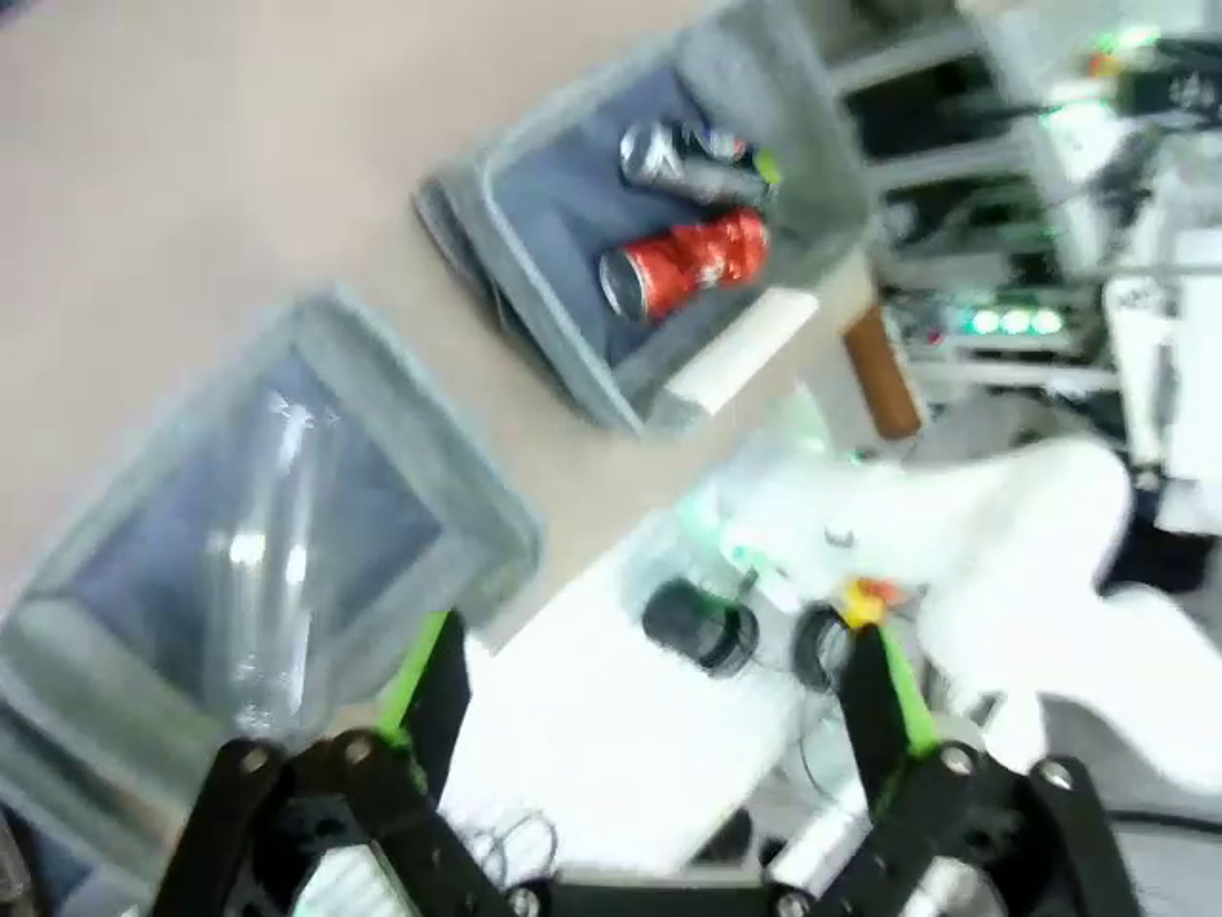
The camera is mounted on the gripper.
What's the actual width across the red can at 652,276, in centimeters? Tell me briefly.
Best guess: 4.9 cm.

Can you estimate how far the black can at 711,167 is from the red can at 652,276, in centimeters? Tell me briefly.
About 10.3 cm apart.

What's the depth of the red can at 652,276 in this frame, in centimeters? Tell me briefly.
Looks like 45.4 cm.

